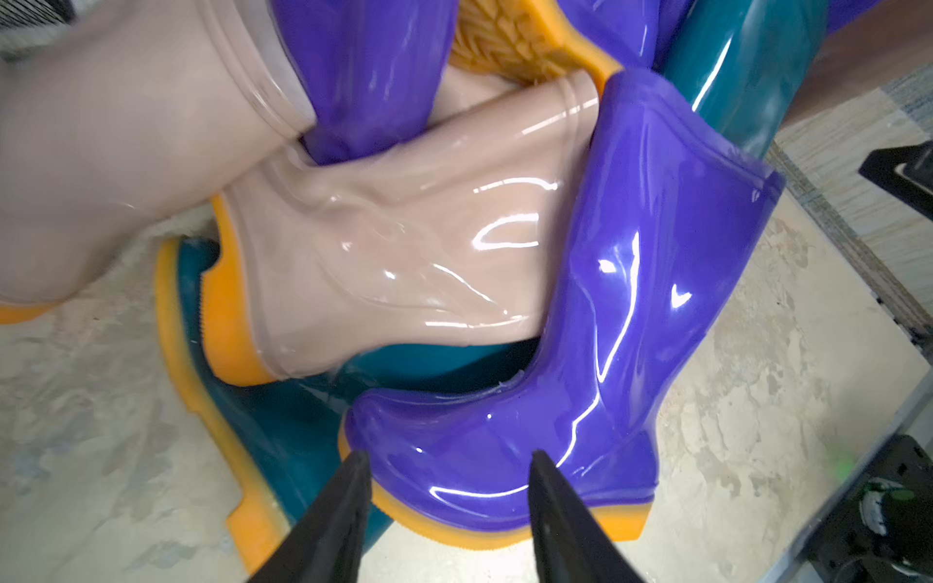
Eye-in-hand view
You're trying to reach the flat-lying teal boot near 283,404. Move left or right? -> left
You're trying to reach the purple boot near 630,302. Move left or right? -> right
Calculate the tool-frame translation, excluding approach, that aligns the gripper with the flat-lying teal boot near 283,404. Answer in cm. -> left: 11.4cm, down: 8.1cm
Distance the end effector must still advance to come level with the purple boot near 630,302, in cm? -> 11.6cm
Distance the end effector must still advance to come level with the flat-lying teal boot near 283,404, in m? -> 0.101m
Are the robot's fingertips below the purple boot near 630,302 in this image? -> yes
